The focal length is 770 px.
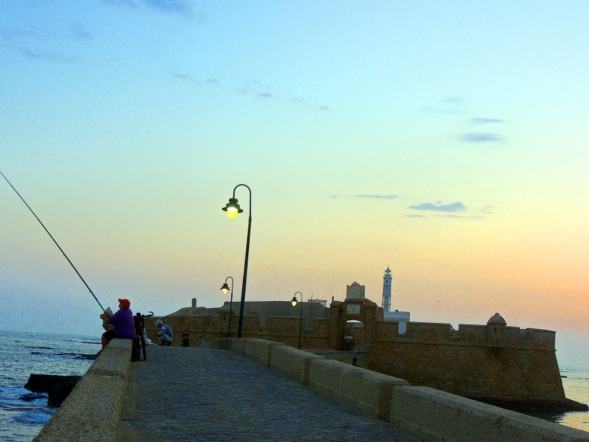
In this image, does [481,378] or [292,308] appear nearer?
[481,378]

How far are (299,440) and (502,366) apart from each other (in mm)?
42484

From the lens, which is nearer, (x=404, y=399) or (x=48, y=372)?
(x=404, y=399)

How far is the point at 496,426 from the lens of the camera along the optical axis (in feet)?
23.7

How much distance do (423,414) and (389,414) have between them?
124cm

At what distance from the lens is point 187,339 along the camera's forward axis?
3512 centimetres

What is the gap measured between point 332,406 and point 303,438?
10.3 ft

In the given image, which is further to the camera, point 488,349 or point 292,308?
point 292,308

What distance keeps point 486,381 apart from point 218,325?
1756cm

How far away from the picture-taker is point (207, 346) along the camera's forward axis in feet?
93.8

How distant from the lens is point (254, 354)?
2039cm

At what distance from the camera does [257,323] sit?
49.3m

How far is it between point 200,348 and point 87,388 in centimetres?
1577

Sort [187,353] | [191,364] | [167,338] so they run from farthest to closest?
[167,338], [187,353], [191,364]

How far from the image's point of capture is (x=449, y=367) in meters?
48.5

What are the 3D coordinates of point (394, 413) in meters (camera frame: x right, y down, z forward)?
(1.32, 2.54, 10.09)

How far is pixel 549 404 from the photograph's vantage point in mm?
48745

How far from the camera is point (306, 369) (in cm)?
1451

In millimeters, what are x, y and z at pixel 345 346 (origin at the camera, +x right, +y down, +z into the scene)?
(3291, 8072, 49093)

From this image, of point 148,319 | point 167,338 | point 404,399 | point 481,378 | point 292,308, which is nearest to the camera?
point 404,399

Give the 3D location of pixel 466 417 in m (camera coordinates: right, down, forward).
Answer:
(1.77, 2.03, 7.89)

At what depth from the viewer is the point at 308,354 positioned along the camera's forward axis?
15.6 meters

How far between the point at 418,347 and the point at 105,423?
44.7 meters
